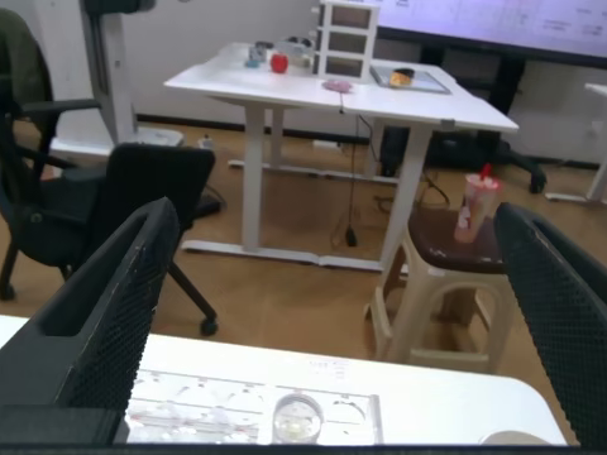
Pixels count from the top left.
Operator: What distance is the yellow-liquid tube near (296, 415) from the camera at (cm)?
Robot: 28.7 cm
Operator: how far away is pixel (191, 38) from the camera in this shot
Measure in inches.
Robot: 111.1 in
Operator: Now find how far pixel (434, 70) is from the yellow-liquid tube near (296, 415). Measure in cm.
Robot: 220.9 cm
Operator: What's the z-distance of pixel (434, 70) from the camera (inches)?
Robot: 84.7 in
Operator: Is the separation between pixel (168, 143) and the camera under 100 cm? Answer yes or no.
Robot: no
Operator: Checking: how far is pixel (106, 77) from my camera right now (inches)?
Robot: 70.6 in
